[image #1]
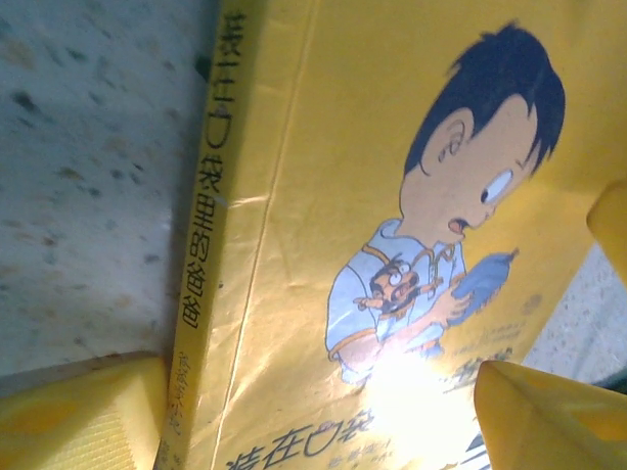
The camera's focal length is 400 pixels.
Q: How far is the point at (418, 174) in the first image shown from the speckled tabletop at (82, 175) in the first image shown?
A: 6.6 cm
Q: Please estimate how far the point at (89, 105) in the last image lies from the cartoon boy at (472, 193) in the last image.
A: 8.5 cm
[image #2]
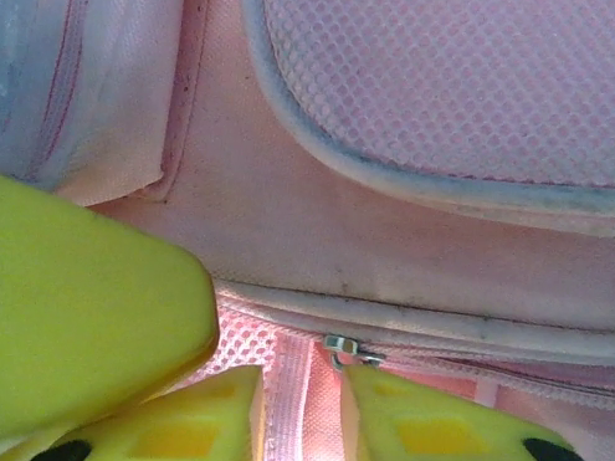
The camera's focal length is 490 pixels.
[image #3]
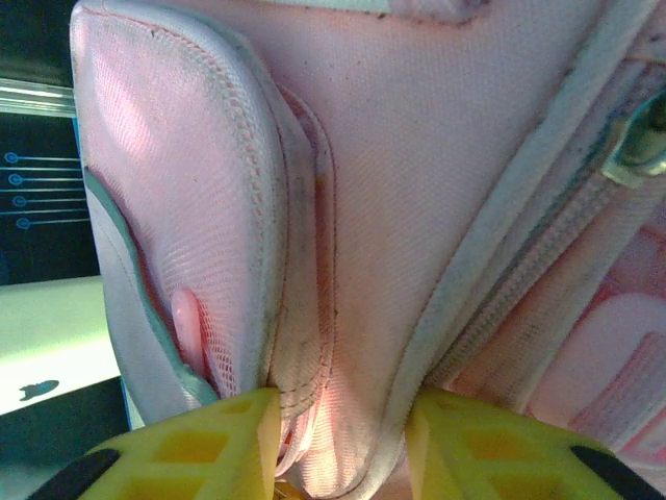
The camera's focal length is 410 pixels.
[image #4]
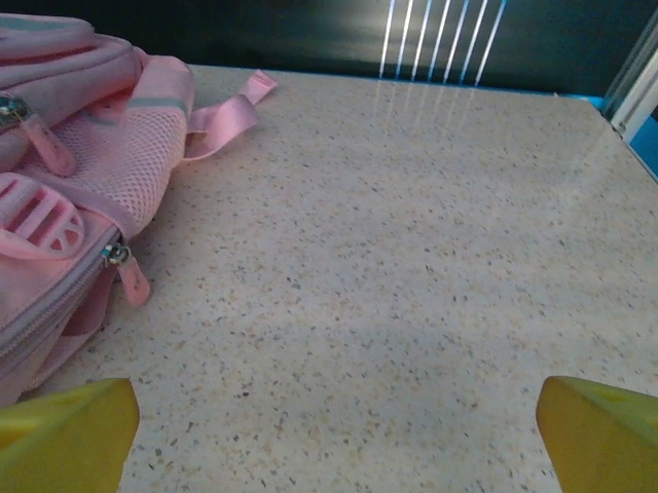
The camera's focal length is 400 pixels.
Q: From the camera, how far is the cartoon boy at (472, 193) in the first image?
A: 10.0 cm
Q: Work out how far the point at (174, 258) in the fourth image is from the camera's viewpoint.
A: 24.5 cm
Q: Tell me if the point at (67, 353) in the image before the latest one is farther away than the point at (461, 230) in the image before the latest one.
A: Yes
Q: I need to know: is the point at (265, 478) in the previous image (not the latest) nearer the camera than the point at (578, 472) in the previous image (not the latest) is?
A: No
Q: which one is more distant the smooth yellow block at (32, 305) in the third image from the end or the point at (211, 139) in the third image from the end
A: The point at (211, 139) in the third image from the end
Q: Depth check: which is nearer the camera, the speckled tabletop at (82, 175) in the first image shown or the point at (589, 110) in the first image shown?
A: The speckled tabletop at (82, 175) in the first image shown
